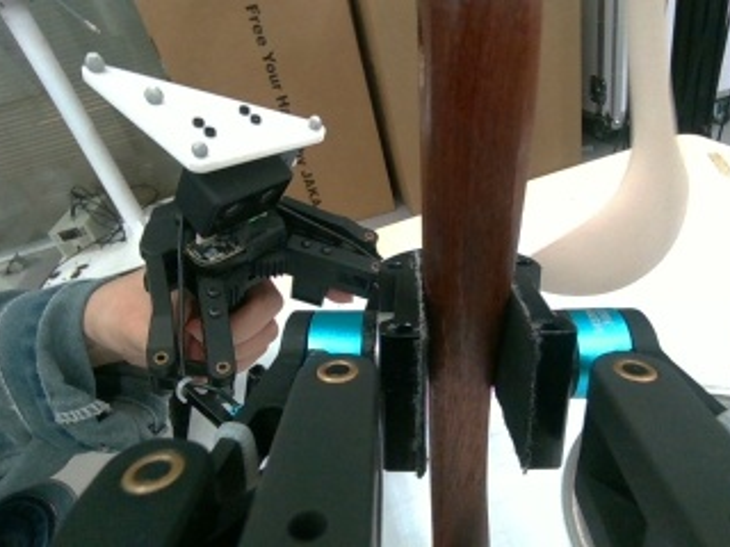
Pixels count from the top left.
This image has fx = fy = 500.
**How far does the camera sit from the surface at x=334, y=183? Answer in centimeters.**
Looks like 189.5 centimeters.

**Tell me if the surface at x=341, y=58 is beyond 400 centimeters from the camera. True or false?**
False

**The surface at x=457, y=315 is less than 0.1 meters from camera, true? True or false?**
True

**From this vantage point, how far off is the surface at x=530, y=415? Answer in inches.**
Looks like 3.1 inches.

